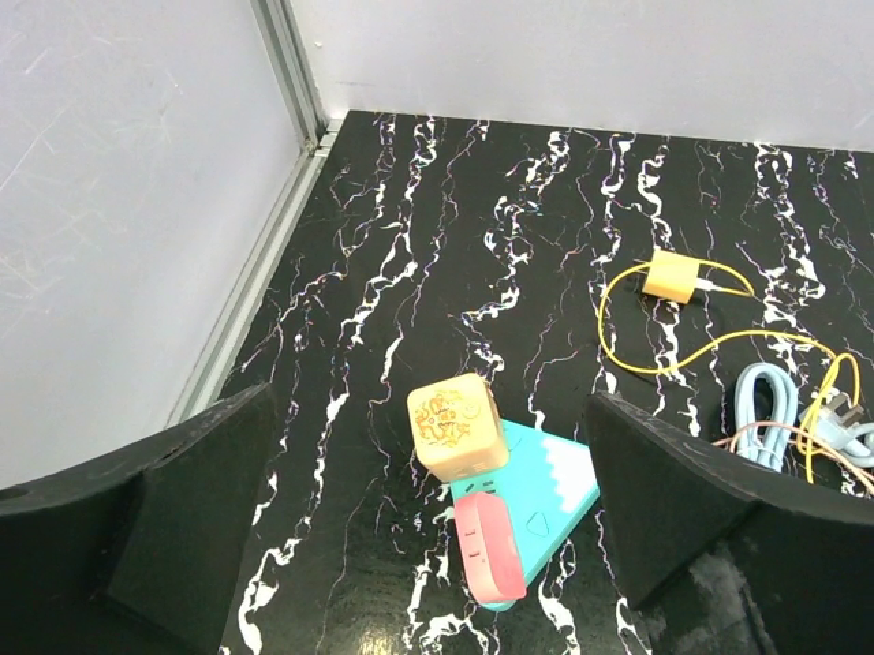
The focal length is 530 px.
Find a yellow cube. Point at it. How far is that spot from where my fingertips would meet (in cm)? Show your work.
Where the fingertips would meet: pixel (432, 401), depth ≈ 14.9 cm
Yellow cube: pixel (451, 426), depth ≈ 35.9 cm
Forward = object depth - fingertip depth = 35.9 - 14.9 = 21.0 cm
Right of the fingertips ≈ 1.0 cm
Down from the fingertips ≈ 4.4 cm
Total distance = √(forward² + right² + down²) = √(21.0² + 1.0² + 4.4²) = 21.5 cm
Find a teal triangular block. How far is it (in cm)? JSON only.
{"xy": [546, 491], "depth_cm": 37.8}
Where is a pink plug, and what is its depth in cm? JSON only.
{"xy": [485, 546], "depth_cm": 31.7}
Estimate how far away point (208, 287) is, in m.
0.56
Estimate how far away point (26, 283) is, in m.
0.36
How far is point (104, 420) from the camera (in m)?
0.44
